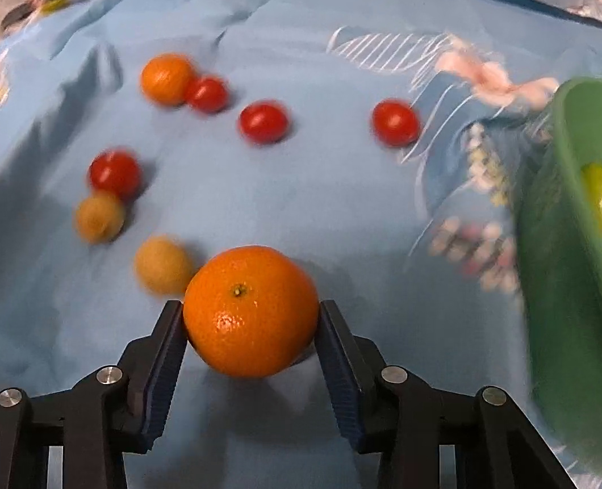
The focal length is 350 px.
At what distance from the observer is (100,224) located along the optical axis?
0.151 metres

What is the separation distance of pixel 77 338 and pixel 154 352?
83 millimetres

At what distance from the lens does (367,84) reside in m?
0.219

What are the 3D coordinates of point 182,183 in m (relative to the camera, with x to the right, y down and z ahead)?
(-0.066, -0.033, 0.184)

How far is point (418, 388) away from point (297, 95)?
198mm

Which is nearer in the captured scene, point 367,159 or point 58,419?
point 58,419

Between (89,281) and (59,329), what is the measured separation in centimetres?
2.9

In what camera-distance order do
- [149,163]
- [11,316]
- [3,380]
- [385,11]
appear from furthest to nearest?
[385,11]
[149,163]
[11,316]
[3,380]

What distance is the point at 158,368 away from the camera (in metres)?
0.079

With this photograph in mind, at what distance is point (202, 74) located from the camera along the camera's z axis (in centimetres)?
23.2

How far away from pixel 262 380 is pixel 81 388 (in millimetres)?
74

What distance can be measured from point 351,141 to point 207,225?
0.097 meters

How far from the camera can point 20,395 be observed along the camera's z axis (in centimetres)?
5.6

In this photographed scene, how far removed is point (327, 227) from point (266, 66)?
0.451ft

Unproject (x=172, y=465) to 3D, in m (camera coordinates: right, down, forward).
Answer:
(-0.043, 0.082, 0.103)

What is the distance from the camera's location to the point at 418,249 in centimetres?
14.8

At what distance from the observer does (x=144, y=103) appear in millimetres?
225

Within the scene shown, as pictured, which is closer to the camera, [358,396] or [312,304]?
[358,396]

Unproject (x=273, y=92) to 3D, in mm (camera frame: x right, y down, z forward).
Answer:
(-17, -103, 222)

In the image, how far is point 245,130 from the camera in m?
0.189

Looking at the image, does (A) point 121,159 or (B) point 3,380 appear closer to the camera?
(B) point 3,380

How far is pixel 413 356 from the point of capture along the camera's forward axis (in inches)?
4.70

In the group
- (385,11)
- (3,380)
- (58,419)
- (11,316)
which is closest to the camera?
(58,419)
